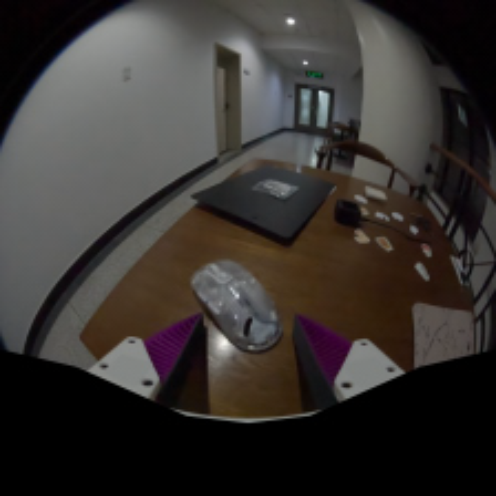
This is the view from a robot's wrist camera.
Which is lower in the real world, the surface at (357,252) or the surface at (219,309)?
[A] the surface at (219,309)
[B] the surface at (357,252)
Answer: B
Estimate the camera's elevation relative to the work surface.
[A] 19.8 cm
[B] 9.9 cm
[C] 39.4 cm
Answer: A
